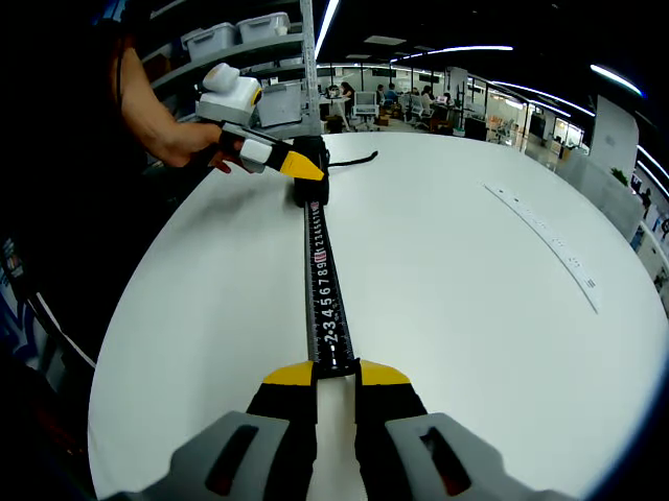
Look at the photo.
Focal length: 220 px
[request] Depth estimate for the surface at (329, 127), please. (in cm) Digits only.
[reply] 351.4
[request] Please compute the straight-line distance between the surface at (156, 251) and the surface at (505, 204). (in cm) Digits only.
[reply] 54.3
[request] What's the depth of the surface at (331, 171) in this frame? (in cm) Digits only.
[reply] 37.0
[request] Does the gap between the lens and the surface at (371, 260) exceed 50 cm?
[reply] no
